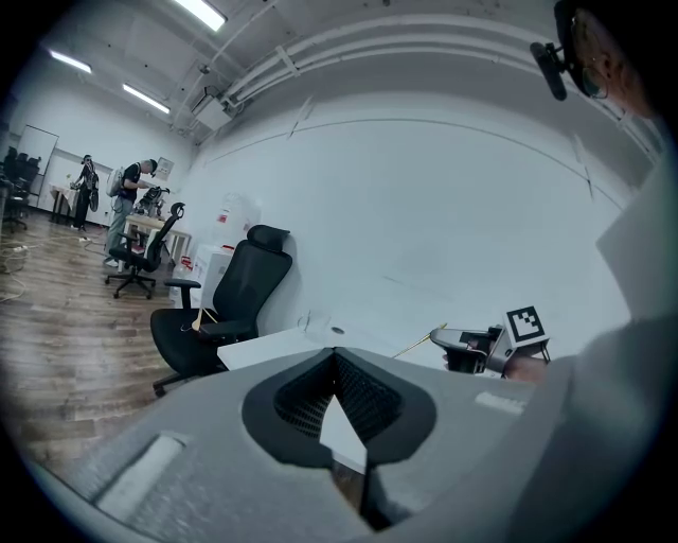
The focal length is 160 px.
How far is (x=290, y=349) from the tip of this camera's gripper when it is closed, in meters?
0.424

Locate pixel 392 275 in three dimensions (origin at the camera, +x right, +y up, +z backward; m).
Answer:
(0.275, -0.029, -0.774)

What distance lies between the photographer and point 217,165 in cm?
205.6

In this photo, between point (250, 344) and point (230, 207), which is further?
point (230, 207)

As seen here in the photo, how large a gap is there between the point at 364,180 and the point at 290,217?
1.883 feet

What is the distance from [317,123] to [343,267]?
4.543ft

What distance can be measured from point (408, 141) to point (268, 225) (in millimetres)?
1172

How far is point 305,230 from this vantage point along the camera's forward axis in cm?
103.4

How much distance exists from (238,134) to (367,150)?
8.530 feet

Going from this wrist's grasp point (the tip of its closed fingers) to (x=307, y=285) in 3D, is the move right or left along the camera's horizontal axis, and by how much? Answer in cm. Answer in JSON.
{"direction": "left", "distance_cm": 19.2}

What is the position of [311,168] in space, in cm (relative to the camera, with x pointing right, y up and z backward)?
(-19.5, 77.5, -109.5)

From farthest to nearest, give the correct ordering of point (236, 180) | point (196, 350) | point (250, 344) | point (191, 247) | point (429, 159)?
point (191, 247) > point (236, 180) > point (429, 159) > point (196, 350) > point (250, 344)

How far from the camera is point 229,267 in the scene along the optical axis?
1.046 meters

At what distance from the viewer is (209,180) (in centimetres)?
210.3

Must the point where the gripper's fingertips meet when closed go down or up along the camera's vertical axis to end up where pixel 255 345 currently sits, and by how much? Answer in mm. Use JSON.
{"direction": "down", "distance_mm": 165}

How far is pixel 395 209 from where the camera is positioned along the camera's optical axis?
804mm

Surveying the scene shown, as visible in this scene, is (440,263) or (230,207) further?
(230,207)

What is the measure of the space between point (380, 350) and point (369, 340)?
8.1cm

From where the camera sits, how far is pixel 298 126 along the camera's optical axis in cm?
127.3

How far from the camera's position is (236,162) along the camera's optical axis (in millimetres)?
1710

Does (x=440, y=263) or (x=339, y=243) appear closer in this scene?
(x=440, y=263)

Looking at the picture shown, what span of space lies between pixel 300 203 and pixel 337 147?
1.670 ft

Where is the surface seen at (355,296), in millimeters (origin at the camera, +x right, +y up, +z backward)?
(95, -144, -840)

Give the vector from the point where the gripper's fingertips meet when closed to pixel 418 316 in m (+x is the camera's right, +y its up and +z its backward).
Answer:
(0.380, -0.172, -0.588)

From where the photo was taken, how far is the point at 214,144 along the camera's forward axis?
256.5 cm

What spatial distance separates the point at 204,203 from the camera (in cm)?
198.5

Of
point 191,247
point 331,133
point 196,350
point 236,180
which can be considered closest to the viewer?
point 196,350
